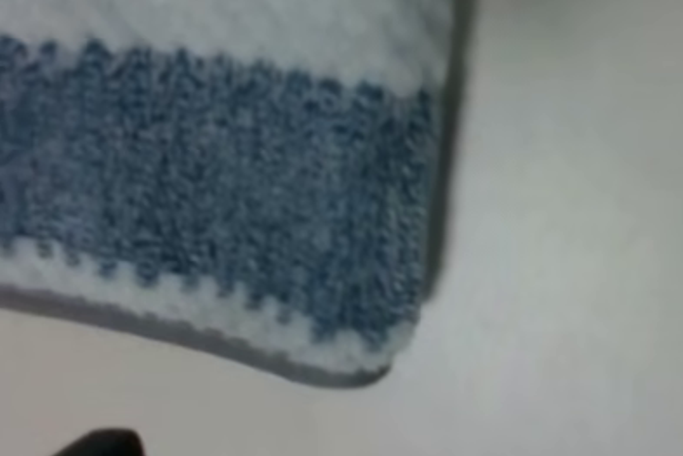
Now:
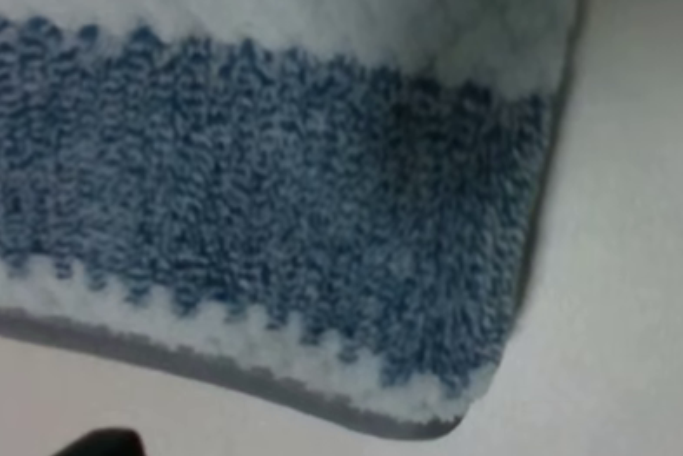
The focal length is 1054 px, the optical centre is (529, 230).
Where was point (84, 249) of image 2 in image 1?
[60, 232]
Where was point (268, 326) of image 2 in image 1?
[217, 294]
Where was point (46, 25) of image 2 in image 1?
[12, 42]
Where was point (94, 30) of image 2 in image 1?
[53, 45]
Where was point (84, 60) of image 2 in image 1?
[46, 71]
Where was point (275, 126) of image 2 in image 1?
[209, 122]
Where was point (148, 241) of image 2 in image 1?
[112, 223]
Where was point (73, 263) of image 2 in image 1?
[53, 244]
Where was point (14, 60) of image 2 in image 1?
out of view
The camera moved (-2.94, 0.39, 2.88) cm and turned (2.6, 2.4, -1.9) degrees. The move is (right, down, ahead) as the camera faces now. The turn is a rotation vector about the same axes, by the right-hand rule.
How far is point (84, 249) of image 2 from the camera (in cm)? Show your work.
Same point in image 1: (60, 232)
Lens distortion: small
With the camera's turn undone = (60, 232) rotated by (-2.6, -2.4, 1.9) degrees = (5, 264)
Parallax in x = 5 − 84 = -79 px
Pixels from centre = 5 − 529 = -524 px
Depth = (focal length × move right − pixels from centre × move ahead) ÷ parallax = (1054 × (-2.94) − (-524) × 2.88) ÷ (-79) = (-3098.76 − (-1509.12)) ÷ (-79) = -1589.64 ÷ (-79) = 20.1 cm
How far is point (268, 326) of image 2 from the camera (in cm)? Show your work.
Same point in image 1: (217, 294)
Lens distortion: small
With the camera's turn undone = (217, 294) rotated by (-2.6, -2.4, 1.9) degrees = (164, 332)
Parallax in x = 164 − 268 = -104 px
Pixels from centre = 164 − 529 = -365 px
Depth = (focal length × move right − pixels from centre × move ahead) ÷ parallax = (1054 × (-2.94) − (-365) × 2.88) ÷ (-104) = (-3098.76 − (-1051.2)) ÷ (-104) = -2047.56 ÷ (-104) = 19.7 cm
